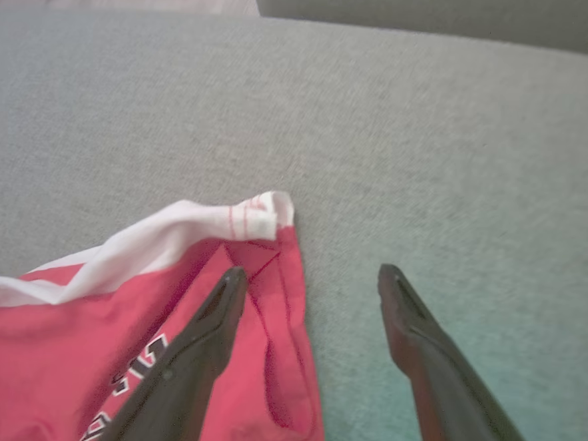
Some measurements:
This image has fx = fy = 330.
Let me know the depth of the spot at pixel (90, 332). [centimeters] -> 16.3
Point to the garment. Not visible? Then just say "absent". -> (13, 356)
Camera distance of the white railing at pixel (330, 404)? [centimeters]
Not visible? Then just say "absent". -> absent
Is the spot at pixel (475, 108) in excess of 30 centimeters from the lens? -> No
